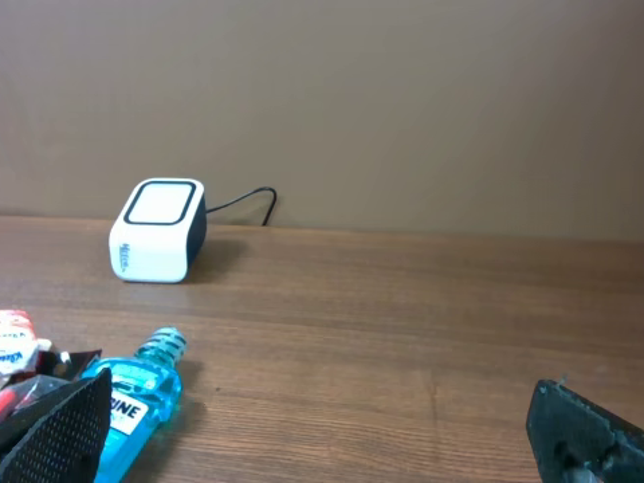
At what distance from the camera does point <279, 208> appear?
638 mm.
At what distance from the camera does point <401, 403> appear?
339 mm.
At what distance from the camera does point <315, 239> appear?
605 mm.
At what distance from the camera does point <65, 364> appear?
344 mm.
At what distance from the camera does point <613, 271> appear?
529 mm.
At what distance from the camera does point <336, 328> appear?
424 mm.
